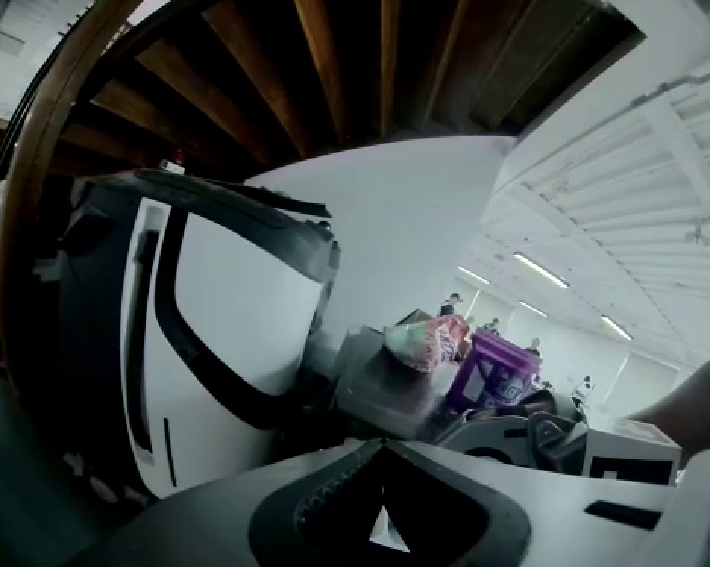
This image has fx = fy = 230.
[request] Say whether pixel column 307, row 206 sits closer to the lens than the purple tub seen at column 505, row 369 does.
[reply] No.
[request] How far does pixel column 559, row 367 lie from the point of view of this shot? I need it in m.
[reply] 3.972 m.
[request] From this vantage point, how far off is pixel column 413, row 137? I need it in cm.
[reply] 152.9 cm.
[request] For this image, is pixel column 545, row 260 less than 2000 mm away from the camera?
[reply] No.
